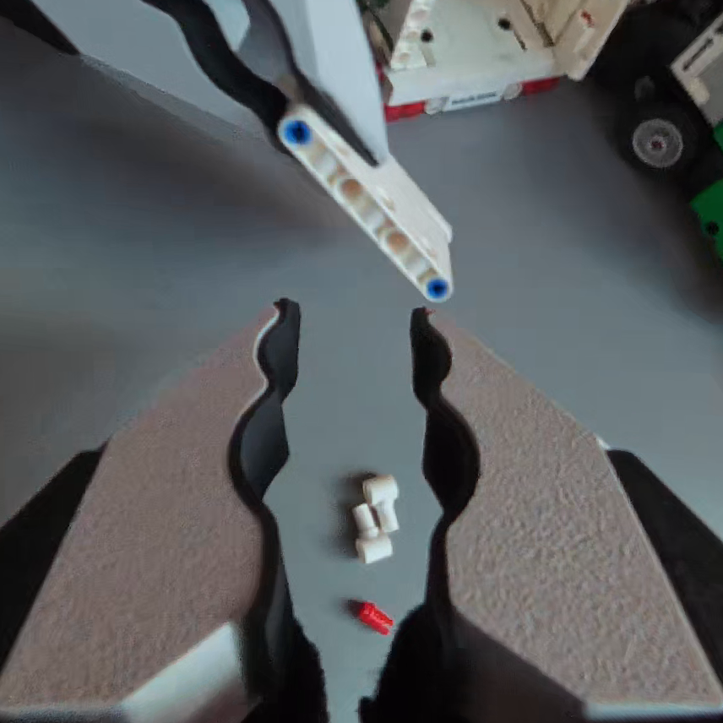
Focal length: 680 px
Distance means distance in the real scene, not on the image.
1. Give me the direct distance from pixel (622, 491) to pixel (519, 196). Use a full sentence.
The distance of pixel (622, 491) from pixel (519, 196) is about 174 millimetres.
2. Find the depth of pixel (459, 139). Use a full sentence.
The camera sees pixel (459, 139) at a depth of 241 millimetres.
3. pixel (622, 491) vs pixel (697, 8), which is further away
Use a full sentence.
Looking at pixel (622, 491) and pixel (697, 8), the one further back is pixel (697, 8).
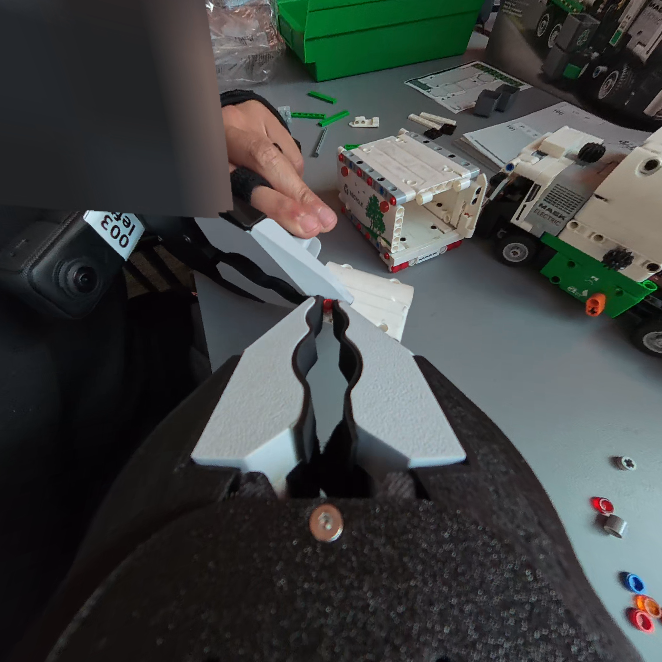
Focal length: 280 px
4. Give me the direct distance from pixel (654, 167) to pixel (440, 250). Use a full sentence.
The distance of pixel (654, 167) from pixel (440, 250) is about 123 millimetres.
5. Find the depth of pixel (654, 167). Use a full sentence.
The camera sees pixel (654, 167) at a depth of 150 millimetres.
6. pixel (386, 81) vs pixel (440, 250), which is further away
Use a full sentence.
Looking at pixel (386, 81) and pixel (440, 250), the one further back is pixel (386, 81).
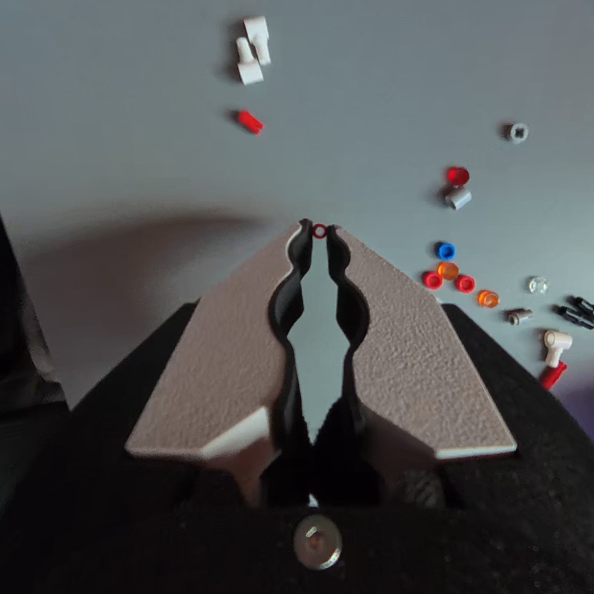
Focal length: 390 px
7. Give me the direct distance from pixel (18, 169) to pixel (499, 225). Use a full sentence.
The distance of pixel (18, 169) from pixel (499, 225) is about 204 millimetres.
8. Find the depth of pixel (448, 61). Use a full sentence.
The camera sees pixel (448, 61) at a depth of 155 millimetres.
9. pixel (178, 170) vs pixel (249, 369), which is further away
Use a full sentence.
Looking at pixel (178, 170) and pixel (249, 369), the one further back is pixel (178, 170).
